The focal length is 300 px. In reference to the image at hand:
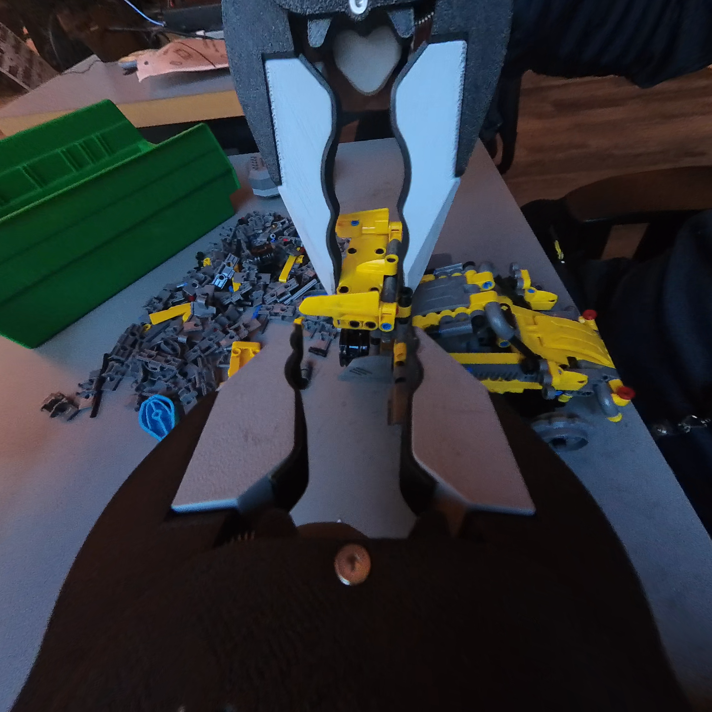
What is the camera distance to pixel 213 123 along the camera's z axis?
48.6 centimetres

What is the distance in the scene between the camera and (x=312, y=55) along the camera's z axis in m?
0.12

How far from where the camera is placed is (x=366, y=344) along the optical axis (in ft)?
0.60

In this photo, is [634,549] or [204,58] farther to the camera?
[204,58]

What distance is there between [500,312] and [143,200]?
353 millimetres

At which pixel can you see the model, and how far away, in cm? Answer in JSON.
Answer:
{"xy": [531, 331], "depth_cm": 19.0}

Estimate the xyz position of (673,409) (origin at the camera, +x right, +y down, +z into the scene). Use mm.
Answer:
(253, 42, 237)

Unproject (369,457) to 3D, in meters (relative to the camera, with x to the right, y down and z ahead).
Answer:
(0.010, 0.071, 0.207)

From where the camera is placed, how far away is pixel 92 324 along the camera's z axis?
0.31m

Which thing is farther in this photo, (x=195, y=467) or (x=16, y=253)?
(x=16, y=253)

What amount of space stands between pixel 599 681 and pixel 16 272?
0.40 meters

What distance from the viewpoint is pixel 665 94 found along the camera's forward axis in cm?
202.3

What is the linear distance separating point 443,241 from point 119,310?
0.35m

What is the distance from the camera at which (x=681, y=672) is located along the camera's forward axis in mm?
140

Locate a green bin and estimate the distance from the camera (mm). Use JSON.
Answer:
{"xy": [96, 223], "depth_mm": 281}

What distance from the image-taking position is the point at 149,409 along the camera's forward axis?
0.752 feet

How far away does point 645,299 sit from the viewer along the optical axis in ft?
0.89

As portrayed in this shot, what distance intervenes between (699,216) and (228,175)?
47.2 cm

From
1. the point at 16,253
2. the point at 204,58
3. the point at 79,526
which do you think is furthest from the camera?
the point at 204,58
